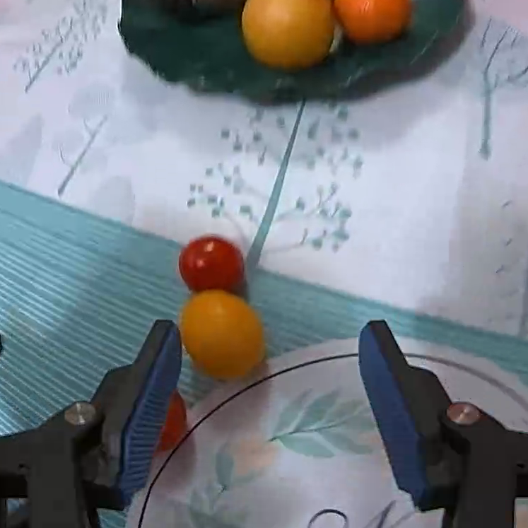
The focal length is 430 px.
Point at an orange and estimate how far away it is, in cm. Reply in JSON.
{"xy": [223, 335], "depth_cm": 15.3}
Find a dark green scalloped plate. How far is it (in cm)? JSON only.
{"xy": [203, 54], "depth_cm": 25.2}
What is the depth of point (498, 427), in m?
0.069
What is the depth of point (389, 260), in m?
0.183
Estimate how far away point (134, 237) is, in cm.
20.9
